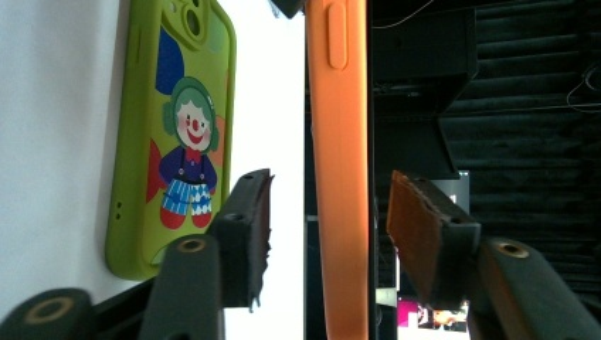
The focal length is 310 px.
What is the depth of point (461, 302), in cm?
7.1
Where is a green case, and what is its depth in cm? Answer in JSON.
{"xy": [173, 142], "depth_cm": 14.2}
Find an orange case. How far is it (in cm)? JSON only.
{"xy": [336, 17], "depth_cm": 5.4}
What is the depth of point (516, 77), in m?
1.659
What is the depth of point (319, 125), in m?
0.072
